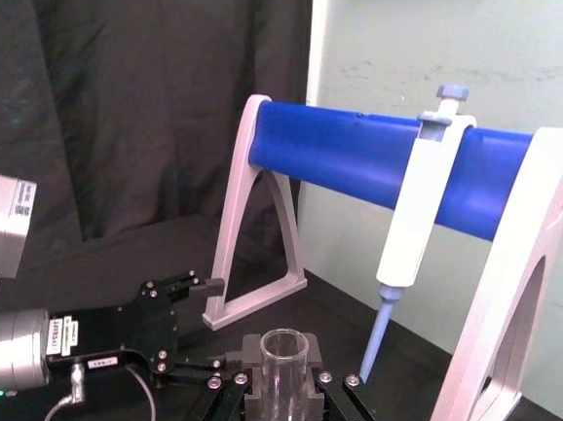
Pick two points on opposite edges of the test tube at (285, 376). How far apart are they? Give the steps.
True size ≈ 1.5 cm
Edge pixels: (262, 376), (305, 376)
Size in pixels = 305 - 262 = 43 px
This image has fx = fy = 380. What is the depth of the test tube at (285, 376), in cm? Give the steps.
Distance from the camera = focal length × true size / size in pixels = 380 × 1.5 / 43 = 13.3 cm
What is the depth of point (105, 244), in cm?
70.6
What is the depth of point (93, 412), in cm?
37.7
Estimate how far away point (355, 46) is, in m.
0.758
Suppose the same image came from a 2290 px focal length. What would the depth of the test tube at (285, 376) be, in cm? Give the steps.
Distance from the camera = focal length × true size / size in pixels = 2290 × 1.5 / 43 = 79.9 cm
